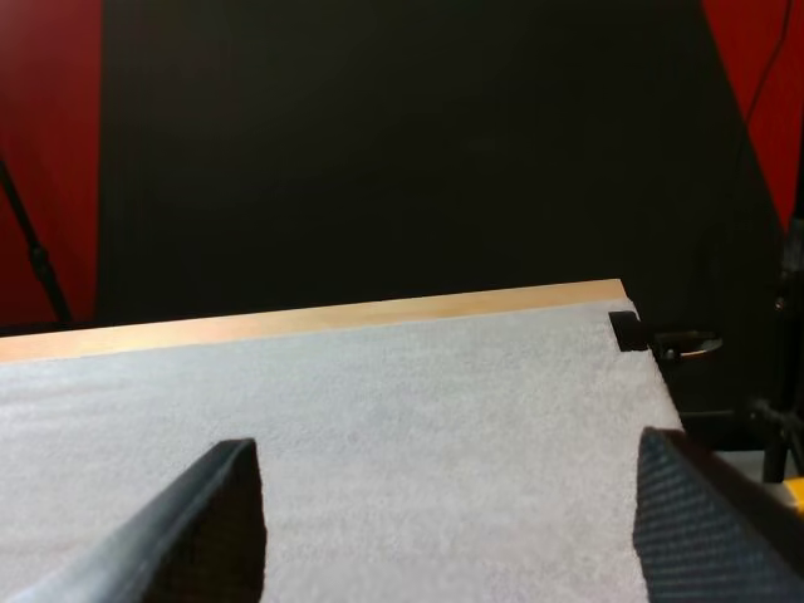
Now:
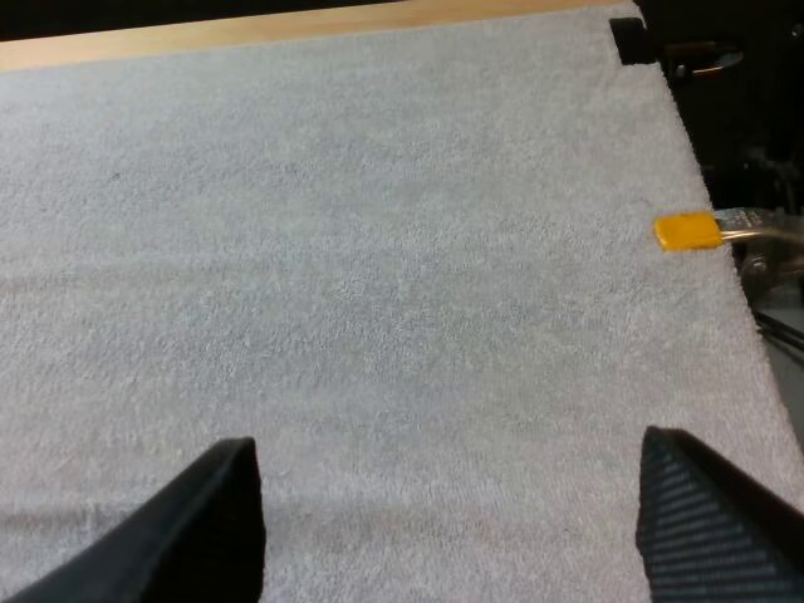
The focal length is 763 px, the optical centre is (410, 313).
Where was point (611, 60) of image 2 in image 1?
[611, 347]
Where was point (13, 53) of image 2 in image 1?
[127, 337]
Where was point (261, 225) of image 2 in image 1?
[329, 486]
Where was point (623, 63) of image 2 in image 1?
[621, 349]
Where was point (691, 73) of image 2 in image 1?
[679, 356]
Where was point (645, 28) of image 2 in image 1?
[638, 320]
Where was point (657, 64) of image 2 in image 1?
[649, 350]
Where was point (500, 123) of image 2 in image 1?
[523, 400]
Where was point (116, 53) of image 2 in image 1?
[211, 338]
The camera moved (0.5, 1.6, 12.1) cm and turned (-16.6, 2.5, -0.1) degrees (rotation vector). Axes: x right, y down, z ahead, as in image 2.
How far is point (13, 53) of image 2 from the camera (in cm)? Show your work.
Same point in image 1: (127, 337)
Lens distortion: small
Corrected for the turn = (127, 337) rotated by (16.6, -2.5, 0.1) degrees = (78, 109)
Disparity in x = 78 - 13 = 65 px
Pixels from centre = 78 - 410 = -332 px
Depth = (focal length * move right - pixels from centre * move ahead) / disparity = (763 * 0.5 - (-332) * 12.1) / 65 = (381.5 - (-4017.2)) / 65 = 4398.7 / 65 = 67.7 cm
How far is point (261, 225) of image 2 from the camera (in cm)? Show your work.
Same point in image 1: (329, 486)
Lens distortion: small
Corrected for the turn = (329, 486) rotated by (16.6, -2.5, 0.1) degrees = (297, 262)
Disparity in y = 262 - 225 = 37 px
Pixels from centre = 262 - 313 = -51 px
Depth = (focal length * move down - pixels from centre * move ahead) / disparity = (763 * 1.6 - (-51) * 12.1) / 37 = (1220.8 - (-617.1)) / 37 = 1837.9 / 37 = 49.7 cm
